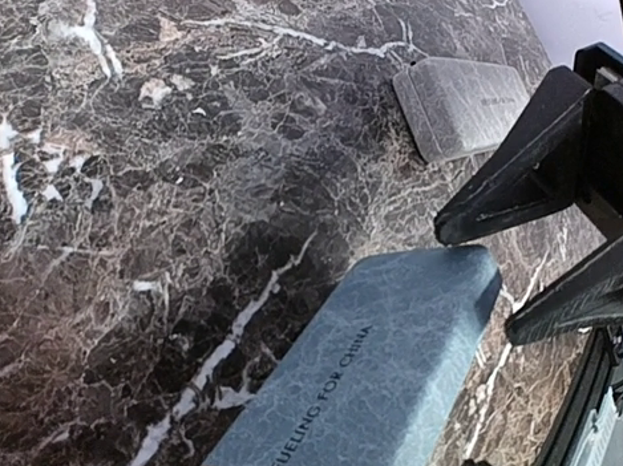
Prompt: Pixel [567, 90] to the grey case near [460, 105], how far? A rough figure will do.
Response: approximately 13 centimeters

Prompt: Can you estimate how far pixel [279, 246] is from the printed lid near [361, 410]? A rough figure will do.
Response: approximately 10 centimeters

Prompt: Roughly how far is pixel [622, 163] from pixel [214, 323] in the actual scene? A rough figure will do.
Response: approximately 17 centimeters

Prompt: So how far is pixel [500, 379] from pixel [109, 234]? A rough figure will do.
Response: approximately 26 centimeters

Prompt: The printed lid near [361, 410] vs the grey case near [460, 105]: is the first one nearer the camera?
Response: yes

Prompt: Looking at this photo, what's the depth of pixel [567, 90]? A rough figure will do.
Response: approximately 14 centimeters

